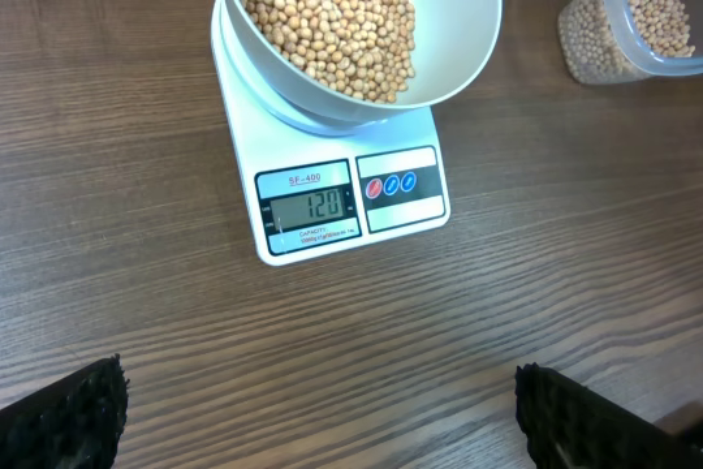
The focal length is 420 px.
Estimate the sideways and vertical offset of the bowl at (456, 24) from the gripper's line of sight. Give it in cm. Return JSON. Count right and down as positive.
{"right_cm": 8.1, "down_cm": -7.5}

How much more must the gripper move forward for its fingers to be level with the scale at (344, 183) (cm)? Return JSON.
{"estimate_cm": 20.9}

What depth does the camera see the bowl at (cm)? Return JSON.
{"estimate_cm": 27.7}

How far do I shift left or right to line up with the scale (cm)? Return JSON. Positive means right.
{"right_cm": 0.8}

